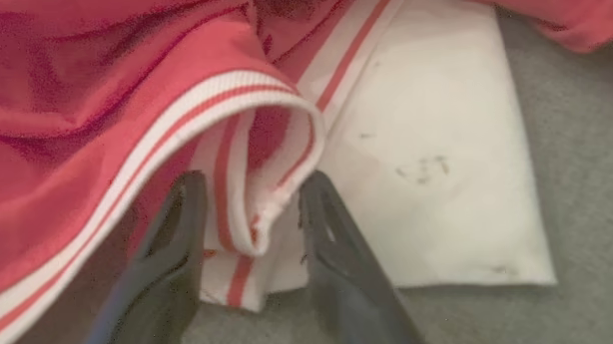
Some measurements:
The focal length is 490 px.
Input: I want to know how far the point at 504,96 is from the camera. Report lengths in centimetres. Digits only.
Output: 15
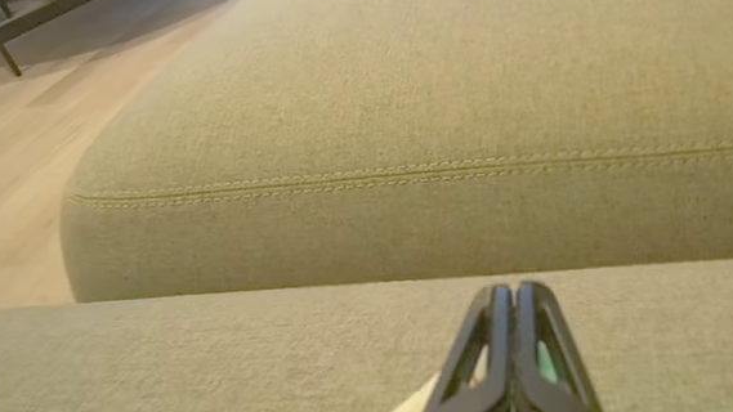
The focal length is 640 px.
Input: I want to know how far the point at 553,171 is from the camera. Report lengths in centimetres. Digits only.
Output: 30
